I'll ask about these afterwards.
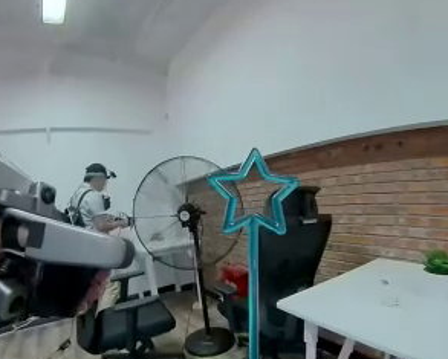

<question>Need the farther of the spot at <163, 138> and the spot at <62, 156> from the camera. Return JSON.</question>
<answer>{"answer": "spot at <163, 138>"}</answer>
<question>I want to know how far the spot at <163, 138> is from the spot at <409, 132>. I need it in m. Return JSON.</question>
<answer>{"answer_m": 2.85}</answer>
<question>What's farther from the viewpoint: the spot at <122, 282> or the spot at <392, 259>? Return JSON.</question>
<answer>{"answer": "spot at <122, 282>"}</answer>
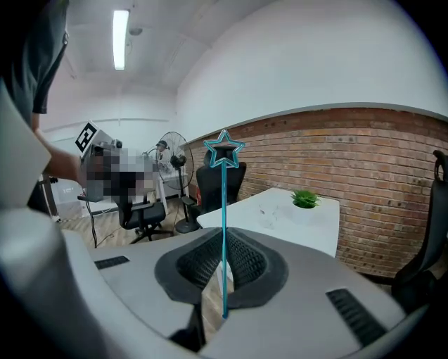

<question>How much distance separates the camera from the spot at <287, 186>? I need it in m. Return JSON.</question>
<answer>{"answer_m": 0.90}</answer>
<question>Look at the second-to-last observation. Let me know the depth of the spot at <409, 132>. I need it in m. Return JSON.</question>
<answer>{"answer_m": 1.01}</answer>
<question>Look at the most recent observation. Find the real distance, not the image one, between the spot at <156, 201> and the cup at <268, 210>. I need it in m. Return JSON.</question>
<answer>{"answer_m": 2.47}</answer>
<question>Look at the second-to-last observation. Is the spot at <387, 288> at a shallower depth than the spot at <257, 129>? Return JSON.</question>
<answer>{"answer": true}</answer>
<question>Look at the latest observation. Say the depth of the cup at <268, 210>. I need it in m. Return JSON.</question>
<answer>{"answer_m": 0.43}</answer>
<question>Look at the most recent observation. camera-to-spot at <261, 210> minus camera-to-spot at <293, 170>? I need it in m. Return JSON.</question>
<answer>{"answer_m": -0.40}</answer>
